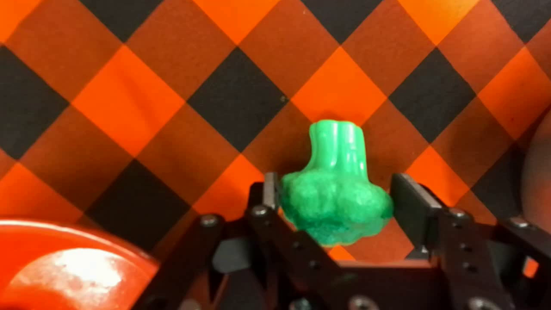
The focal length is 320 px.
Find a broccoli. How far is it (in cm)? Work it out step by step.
Pixel: (338, 183)
Edges: (310, 143), (353, 243)
Apparent size = √((353 - 310)² + (243 - 143)²) = 109 px
Real size ≈ 5.3 cm
Depth = focal length × real size / apparent size = 320 × 5.3 / 109 = 15.6 cm
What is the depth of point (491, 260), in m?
0.09
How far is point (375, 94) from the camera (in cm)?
18.0
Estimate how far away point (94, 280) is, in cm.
17.5
